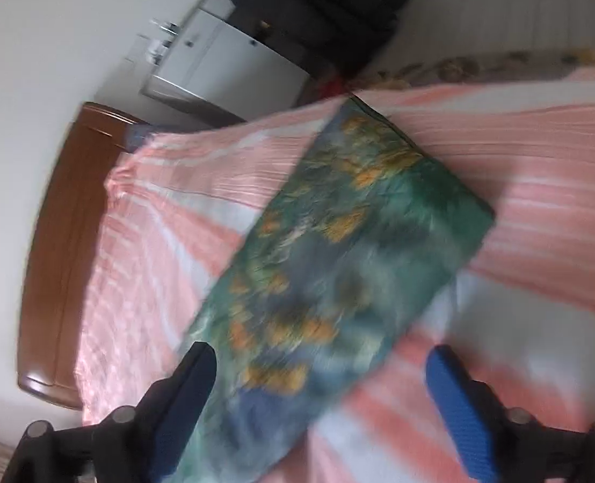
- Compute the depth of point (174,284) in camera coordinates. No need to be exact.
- 0.46 meters
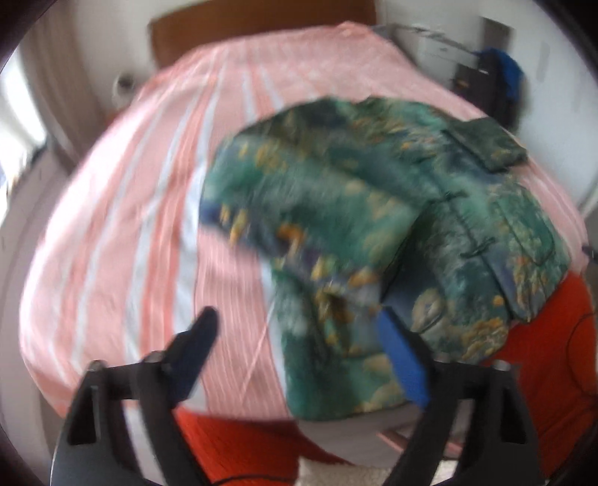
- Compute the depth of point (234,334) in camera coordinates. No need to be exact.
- 0.22 meters
